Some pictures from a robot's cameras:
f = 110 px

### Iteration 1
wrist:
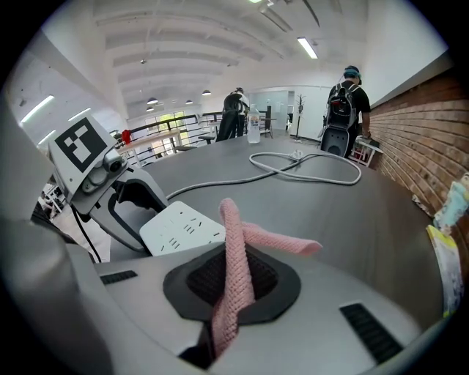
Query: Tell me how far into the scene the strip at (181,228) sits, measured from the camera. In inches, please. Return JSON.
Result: {"value_in": 5.3}
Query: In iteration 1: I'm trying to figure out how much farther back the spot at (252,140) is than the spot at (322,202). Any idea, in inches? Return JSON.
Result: {"value_in": 14.9}

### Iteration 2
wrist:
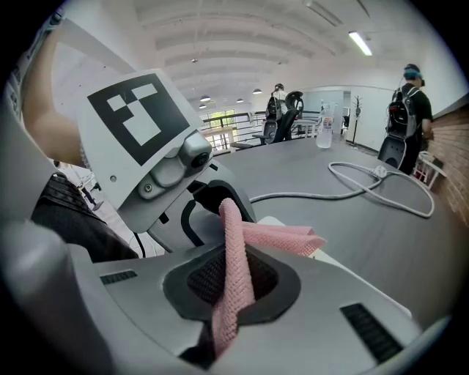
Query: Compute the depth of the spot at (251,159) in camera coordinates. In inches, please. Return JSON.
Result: {"value_in": 15.9}
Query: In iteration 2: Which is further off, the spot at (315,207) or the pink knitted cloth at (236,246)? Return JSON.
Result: {"value": "spot at (315,207)"}
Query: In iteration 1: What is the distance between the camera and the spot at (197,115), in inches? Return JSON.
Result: {"value_in": 99.6}
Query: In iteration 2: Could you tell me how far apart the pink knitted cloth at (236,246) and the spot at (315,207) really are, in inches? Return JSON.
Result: {"value_in": 6.6}
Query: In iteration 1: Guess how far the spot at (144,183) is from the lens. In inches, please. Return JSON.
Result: {"value_in": 6.0}
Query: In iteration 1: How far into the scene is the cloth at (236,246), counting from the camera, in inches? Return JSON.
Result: {"value_in": 3.2}
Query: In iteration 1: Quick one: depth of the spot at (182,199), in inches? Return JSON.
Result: {"value_in": 8.9}
